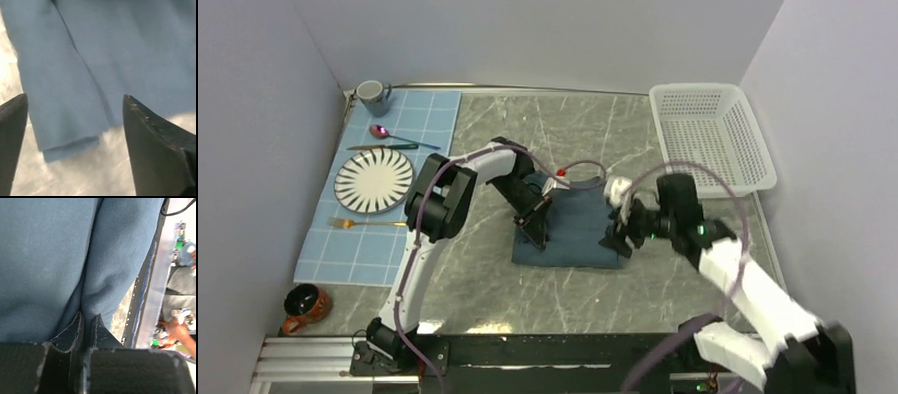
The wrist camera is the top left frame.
**how much do we shift the wrist sideways to center the fingers on the t-shirt near <144, 36>**
Best guess: 7.8 cm to the right.

**how far forward must the claw go to be level with the t-shirt near <144, 36>**
The t-shirt near <144, 36>: 13.3 cm.

